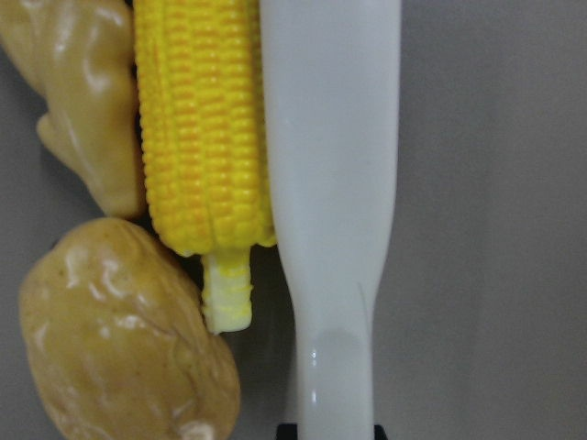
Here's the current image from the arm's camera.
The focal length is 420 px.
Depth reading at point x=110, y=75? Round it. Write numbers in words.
Thirteen centimetres
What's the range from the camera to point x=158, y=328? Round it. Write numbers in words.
Twelve centimetres
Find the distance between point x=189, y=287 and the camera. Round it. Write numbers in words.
Fourteen centimetres
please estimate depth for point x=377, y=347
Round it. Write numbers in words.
Nineteen centimetres
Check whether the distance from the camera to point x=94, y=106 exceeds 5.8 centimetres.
Yes
